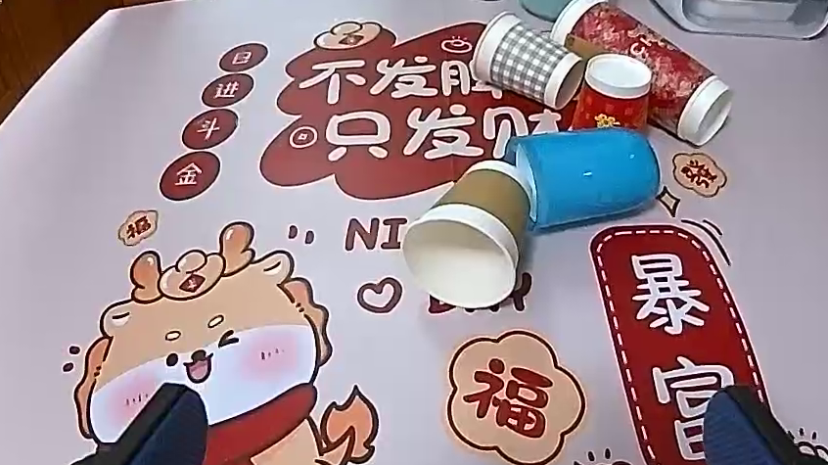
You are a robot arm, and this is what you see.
Operator: From the camera's point of view, which is nearer: the long red cup @ (689, 98) or the blue cup @ (591, 173)?
Robot: the blue cup
Operator: Camera-to-small red cup @ (613, 98) range?
Robot: about 45.6cm
Operator: Please work out how wide the blue cup @ (591, 173) is.
Robot: about 6.4cm
